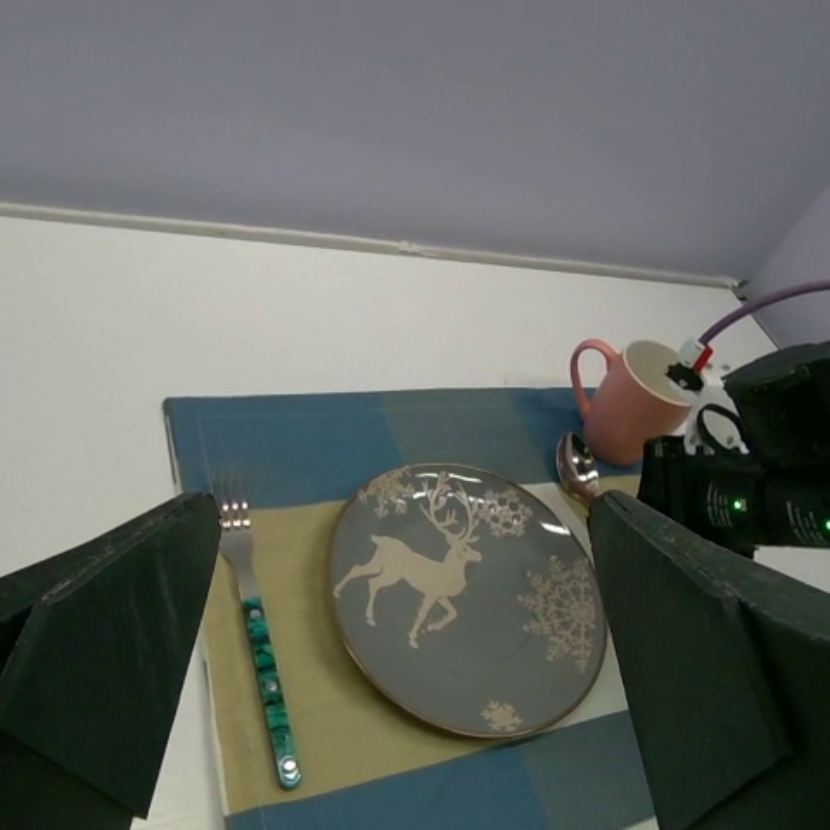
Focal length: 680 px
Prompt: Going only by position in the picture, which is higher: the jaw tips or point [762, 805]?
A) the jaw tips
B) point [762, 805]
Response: A

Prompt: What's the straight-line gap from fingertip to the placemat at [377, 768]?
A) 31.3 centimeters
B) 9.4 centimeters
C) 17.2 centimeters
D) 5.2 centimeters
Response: A

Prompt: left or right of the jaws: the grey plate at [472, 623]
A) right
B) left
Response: A

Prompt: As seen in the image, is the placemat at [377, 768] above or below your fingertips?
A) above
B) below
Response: B

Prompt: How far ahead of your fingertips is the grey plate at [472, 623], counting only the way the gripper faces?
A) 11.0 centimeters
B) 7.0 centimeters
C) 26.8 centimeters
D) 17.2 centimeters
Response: A

